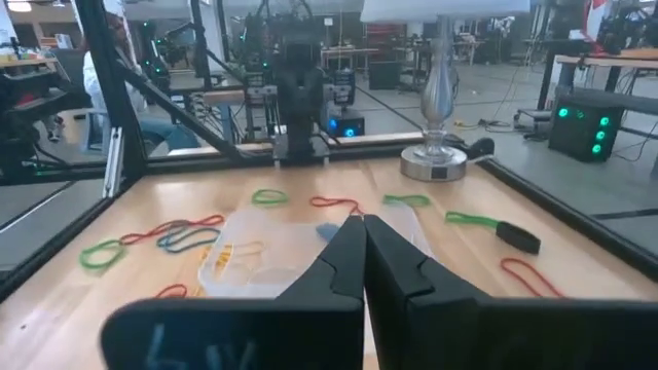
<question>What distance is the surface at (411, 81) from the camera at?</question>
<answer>4.38 m</answer>
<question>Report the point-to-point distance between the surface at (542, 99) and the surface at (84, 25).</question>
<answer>4.53 m</answer>
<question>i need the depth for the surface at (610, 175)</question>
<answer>2.82 m</answer>
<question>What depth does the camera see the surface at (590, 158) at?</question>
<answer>3.13 m</answer>
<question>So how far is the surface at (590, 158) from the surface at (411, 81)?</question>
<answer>2.17 m</answer>
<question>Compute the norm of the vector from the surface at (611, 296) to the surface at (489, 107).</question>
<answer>4.45 m</answer>
